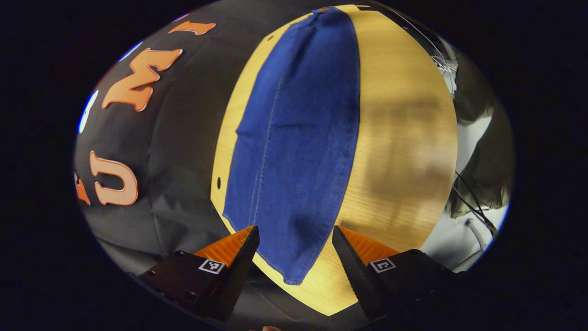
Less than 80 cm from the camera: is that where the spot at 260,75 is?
Yes

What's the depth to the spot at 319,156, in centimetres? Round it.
Approximately 21 cm.

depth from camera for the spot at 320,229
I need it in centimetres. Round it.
The depth is 19 cm.

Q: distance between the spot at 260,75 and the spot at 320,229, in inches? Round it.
It's about 21 in.

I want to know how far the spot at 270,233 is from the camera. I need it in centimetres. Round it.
Its depth is about 27 cm.

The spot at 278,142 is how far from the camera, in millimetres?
It's 280 mm away.

